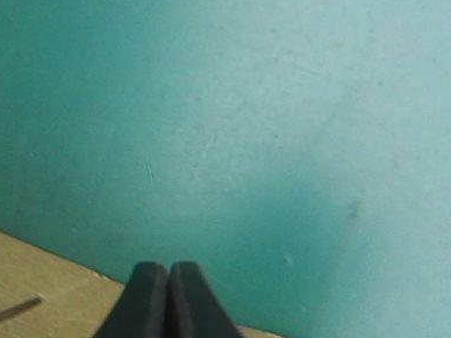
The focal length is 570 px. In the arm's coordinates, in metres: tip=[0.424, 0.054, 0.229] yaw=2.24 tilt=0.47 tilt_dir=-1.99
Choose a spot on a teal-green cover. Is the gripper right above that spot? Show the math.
Teal-green cover: at (273, 93)
Going straight down, the gripper lands at: (237, 238)
Offset right in the image ≈ 0.016 m
Offset up in the image ≈ 0.069 m
Image right, in the arm's axes = (cos(yaw), sin(yaw)) = (cos(2.24), sin(2.24)) = (-0.620, 0.784)
Image up, in the arm's axes = (-sin(yaw), cos(yaw)) = (-0.784, -0.620)
Move = offset right × image right + offset up × image up = 0.016 × (-0.620, 0.784) + 0.069 × (-0.784, -0.620) = (-0.064, -0.030) m
New position = tip + move = (0.424, 0.054) + (-0.064, -0.030) = (0.360, 0.024) m
Distance to move = √((-0.064)² + (-0.030)²) = 0.071 m
Lined up (within 0.02 m)? 0.071 ≥ 0.02, so no
